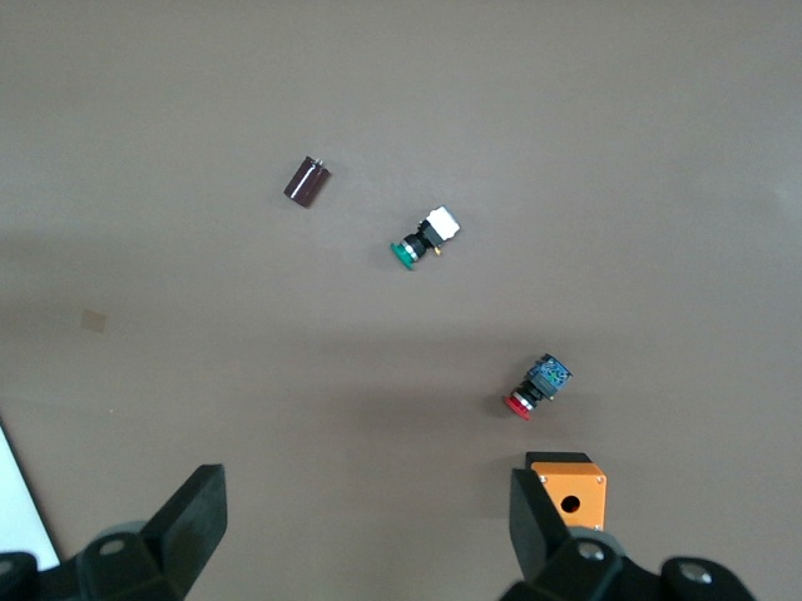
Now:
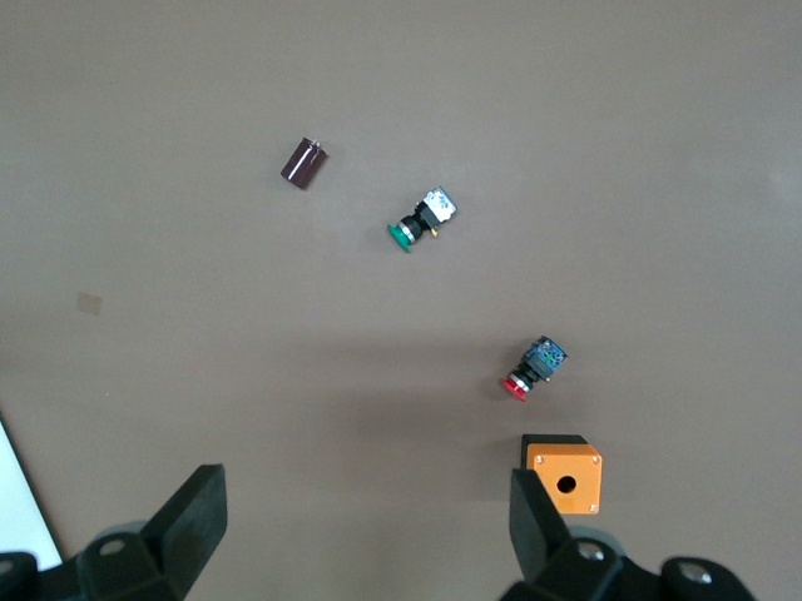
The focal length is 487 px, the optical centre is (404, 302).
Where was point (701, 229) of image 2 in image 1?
[706, 247]
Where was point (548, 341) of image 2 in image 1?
[551, 359]
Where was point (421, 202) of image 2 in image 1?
[424, 220]
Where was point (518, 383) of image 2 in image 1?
[521, 402]
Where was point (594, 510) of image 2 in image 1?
[598, 528]
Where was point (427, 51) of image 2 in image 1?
[431, 69]
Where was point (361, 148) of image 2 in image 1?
[364, 166]
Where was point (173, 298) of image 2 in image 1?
[176, 315]
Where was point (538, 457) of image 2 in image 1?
[541, 477]
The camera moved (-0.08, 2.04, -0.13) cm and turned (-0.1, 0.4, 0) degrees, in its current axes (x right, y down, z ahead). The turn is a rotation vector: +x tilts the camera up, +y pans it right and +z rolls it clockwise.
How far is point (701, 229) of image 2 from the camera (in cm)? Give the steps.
Same point in image 1: (706, 247)
Lens distortion: small
Without the rotation = (706, 247) rotated by (0.1, -0.4, 0) degrees = (701, 246)
Shift in y = 246 − 229 = 17 px
Pixels from centre = 246 − 302 = -56 px
Depth = (focal length × move down − pixels from centre × move ahead) / shift = (487 × 2.04 − (-56) × (-0.13)) / 17 = (993.48 − 7.28) / 17 = 986.2 / 17 = 58.0 cm
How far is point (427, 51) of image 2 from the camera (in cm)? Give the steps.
Same point in image 1: (431, 69)
Lens distortion: small
Without the rotation = (431, 69) rotated by (0.1, -0.4, 0) degrees = (428, 68)
Shift in y = 68 − 51 = 17 px
Pixels from centre = 68 − 302 = -234 px
Depth = (focal length × move down − pixels from centre × move ahead) / shift = (487 × 2.04 − (-234) × (-0.13)) / 17 = (993.48 − 30.42) / 17 = 963.06 / 17 = 56.7 cm
